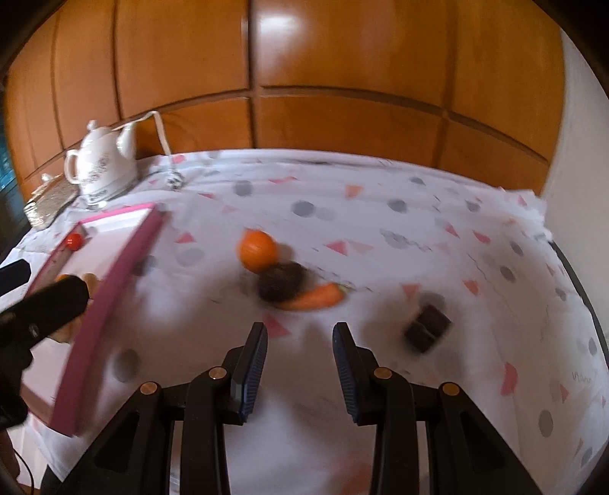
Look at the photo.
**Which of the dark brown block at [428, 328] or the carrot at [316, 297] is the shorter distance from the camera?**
The dark brown block

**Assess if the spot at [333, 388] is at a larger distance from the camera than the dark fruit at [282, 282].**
No

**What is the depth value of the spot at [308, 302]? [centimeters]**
Roughly 19.3 cm

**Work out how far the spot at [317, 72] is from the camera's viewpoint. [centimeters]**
Roughly 32.5 cm

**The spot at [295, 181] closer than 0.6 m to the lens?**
Yes

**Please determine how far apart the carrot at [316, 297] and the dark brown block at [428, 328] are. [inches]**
Roughly 3.7 in

